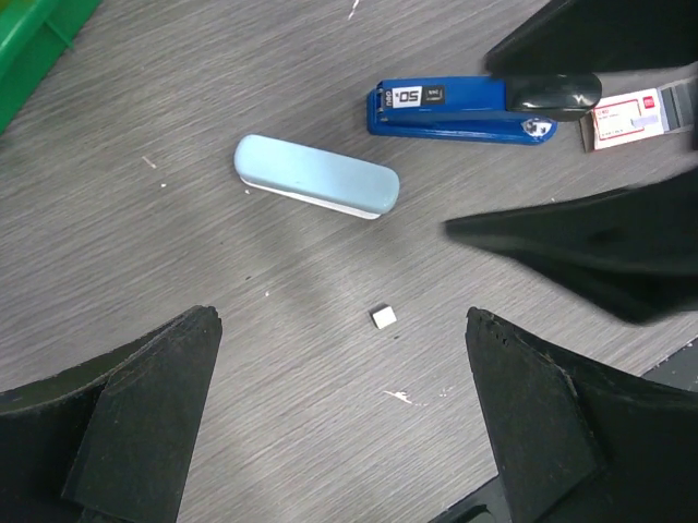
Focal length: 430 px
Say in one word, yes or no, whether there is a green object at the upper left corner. Yes
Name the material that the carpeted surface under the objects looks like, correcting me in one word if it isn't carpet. Wood
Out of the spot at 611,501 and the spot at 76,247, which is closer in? the spot at 611,501
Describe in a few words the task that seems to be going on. Picking up or sorting stationery
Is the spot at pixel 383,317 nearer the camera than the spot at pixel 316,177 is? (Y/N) N
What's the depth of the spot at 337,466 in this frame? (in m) 0.315 metres
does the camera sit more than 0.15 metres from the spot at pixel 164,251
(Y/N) Y
